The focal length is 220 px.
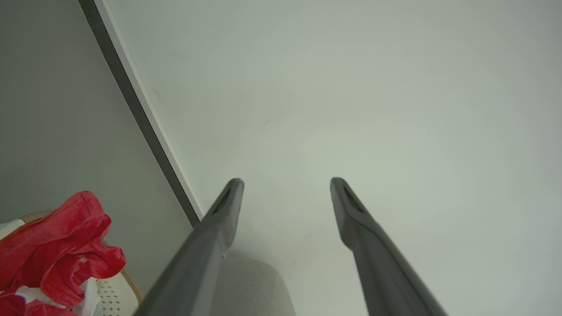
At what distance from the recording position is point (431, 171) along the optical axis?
60.3 centimetres

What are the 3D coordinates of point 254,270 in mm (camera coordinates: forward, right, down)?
(688, -83, 330)

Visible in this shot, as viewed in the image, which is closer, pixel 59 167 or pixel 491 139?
pixel 59 167

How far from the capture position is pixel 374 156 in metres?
0.598

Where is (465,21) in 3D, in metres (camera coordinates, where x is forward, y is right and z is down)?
(0.423, 0.385, -0.305)

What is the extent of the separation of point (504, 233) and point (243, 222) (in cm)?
89.3

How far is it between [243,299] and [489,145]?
2.590 feet

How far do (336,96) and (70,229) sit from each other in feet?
1.835

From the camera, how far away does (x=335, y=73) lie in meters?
0.502

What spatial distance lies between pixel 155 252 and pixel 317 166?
1.804ft

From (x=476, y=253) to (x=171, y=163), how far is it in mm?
1090

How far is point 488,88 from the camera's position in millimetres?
480

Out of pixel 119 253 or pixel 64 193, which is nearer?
pixel 119 253

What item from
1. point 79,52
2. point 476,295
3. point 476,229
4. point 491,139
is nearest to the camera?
point 79,52

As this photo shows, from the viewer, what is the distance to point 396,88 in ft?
1.658

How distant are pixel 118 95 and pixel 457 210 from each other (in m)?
1.048

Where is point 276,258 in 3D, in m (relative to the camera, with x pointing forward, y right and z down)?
(0.858, -0.017, 0.364)

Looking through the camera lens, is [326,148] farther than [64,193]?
Yes

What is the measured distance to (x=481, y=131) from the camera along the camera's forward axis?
1.745 feet

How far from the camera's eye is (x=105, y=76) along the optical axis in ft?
1.744

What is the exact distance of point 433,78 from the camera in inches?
19.09

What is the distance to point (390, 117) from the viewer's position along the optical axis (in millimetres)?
540

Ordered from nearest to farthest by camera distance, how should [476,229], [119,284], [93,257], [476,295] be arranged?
[93,257] < [119,284] < [476,229] < [476,295]
